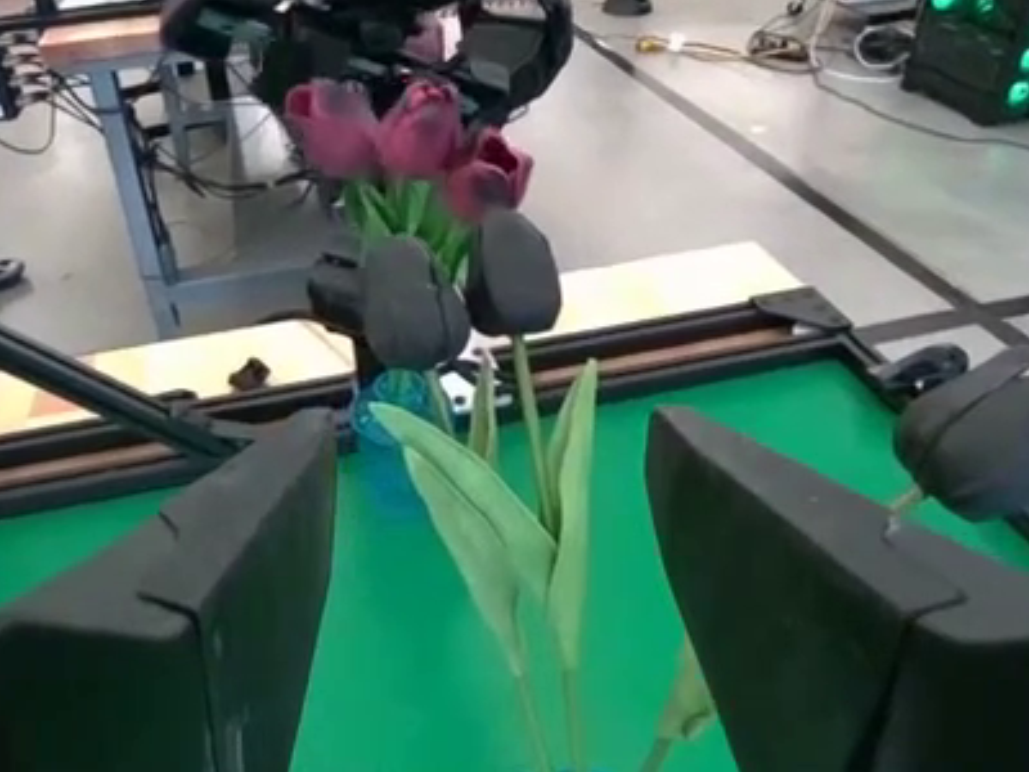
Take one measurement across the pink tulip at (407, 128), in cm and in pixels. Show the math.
Physical size ~ 3.9 cm
Endpoints: (379, 128), (461, 128)
Apparent size = 461 - 379 = 82 px
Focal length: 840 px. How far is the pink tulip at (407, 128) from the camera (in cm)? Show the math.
Distance from the camera = focal length * physical size / apparent size = 840 * 3.9 / 82 = 40.0 cm
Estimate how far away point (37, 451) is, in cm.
64.4
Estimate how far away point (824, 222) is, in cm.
247.0
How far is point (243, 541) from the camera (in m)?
0.07
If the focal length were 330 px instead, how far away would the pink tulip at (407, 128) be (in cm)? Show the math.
Distance from the camera = focal length * physical size / apparent size = 330 * 3.9 / 82 = 15.7 cm
